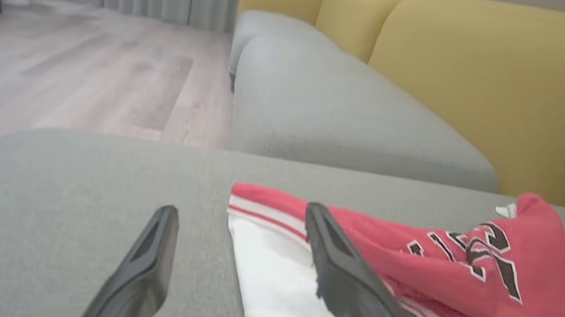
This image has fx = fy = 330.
How far does the camera sit from pixel (124,36)? Use cm. Roughly is fine. Answer in a sentence. The camera sees pixel (124,36) at a depth of 242 cm.
How far does the camera sit from pixel (56,110)? Use cm. Roughly is fine. Answer in a sentence. The camera sees pixel (56,110) at a depth of 117 cm.
How far does the camera sit from pixel (311,136)? Use cm. Roughly is fine. Answer in a sentence. The camera sees pixel (311,136) at a depth of 68 cm.
How far does the camera sit from pixel (113,240)? Use cm. Roughly is fine. Answer in a sentence. The camera sees pixel (113,240) at a depth of 25 cm.
How far does the camera sit from pixel (15,45)? Use cm. Roughly is fine. Answer in a sentence. The camera sees pixel (15,45) at a depth of 169 cm.
How far does the camera sit from pixel (262,181)? Use cm. Roughly is fine. Answer in a sentence. The camera sees pixel (262,181) at a depth of 39 cm.
In this picture, how far from the camera is pixel (276,75)? Use cm. Roughly is fine. Answer in a sentence. In this image, the depth of pixel (276,75) is roughly 95 cm.
How distant is pixel (56,110) from pixel (124,36)? Use cm. Roughly is fine. Answer in a sentence. A string stretched from pixel (124,36) to pixel (56,110) would measure 149 cm.
